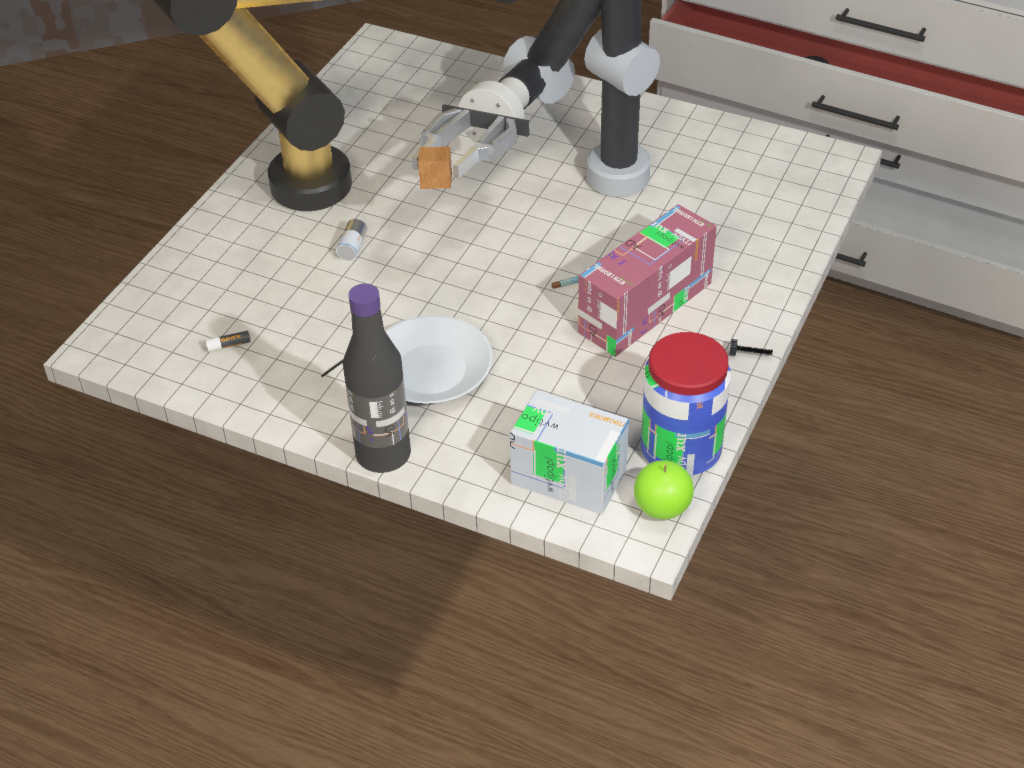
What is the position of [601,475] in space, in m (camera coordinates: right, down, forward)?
(0.090, 0.092, 1.553)

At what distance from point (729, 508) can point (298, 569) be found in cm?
78.5

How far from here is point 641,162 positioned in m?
1.950

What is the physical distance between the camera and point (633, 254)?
68.61 inches

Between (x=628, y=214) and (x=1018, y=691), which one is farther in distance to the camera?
(x=1018, y=691)

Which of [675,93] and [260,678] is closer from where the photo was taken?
[260,678]

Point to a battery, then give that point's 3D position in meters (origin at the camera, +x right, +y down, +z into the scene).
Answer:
[228,340], at (-0.326, -0.050, 1.773)

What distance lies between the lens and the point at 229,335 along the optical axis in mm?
1776

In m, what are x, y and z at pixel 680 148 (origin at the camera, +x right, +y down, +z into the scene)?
(0.221, -0.309, 2.025)

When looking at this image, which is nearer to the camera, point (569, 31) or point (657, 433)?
point (657, 433)

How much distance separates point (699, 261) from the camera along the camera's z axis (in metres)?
1.789

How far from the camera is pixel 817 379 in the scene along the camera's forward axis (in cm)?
303.5

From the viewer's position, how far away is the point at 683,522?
1.587m

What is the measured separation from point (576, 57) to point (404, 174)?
1928mm

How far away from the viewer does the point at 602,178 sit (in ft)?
6.364

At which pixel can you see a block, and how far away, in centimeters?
[435,167], 171.4 centimeters

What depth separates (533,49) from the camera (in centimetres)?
189.1

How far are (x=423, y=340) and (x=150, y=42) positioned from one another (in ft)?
7.985

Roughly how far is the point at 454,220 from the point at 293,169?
0.211 m
